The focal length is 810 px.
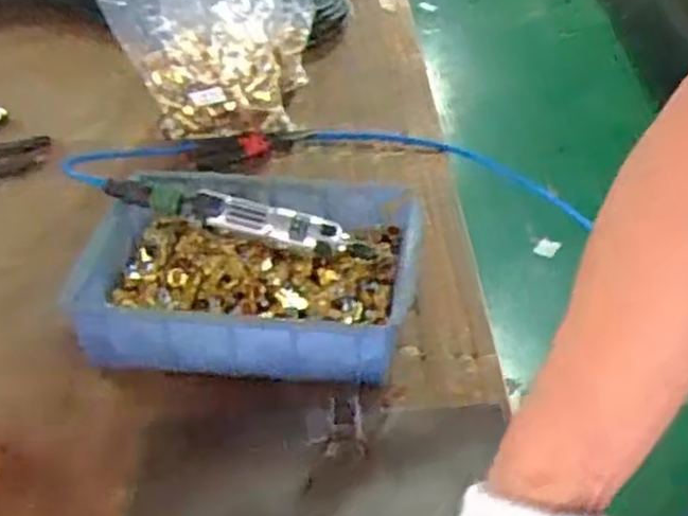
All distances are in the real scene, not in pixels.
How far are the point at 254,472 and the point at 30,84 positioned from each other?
66.7cm

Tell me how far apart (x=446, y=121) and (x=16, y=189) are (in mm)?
1664

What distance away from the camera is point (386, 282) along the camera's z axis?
773mm

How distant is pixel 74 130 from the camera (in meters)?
1.046

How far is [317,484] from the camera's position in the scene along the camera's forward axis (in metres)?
0.627

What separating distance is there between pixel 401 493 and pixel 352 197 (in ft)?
1.061

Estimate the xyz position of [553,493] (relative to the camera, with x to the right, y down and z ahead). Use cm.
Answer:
(9.1, 10.2, 35.0)

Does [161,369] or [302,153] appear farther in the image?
[302,153]

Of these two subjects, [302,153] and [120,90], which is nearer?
[302,153]

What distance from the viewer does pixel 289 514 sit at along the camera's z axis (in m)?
0.609

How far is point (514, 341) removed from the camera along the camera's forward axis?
1800 millimetres

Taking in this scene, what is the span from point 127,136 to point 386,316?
0.501 metres

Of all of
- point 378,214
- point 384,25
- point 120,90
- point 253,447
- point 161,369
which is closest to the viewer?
point 253,447

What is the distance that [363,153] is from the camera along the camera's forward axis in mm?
1005

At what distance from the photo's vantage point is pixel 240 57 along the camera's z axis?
0.940 meters

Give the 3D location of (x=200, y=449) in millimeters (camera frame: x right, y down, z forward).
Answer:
(-115, 154, 659)

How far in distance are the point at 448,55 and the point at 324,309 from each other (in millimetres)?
1818

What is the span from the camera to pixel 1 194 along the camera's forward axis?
936mm

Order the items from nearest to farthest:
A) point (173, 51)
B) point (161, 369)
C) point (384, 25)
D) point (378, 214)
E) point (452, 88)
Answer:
point (161, 369) → point (378, 214) → point (173, 51) → point (384, 25) → point (452, 88)

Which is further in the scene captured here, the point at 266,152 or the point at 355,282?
the point at 266,152

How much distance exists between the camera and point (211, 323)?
0.681m

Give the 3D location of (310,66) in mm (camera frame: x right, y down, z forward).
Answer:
(-48, -275, 1156)

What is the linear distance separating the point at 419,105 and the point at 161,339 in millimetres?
603
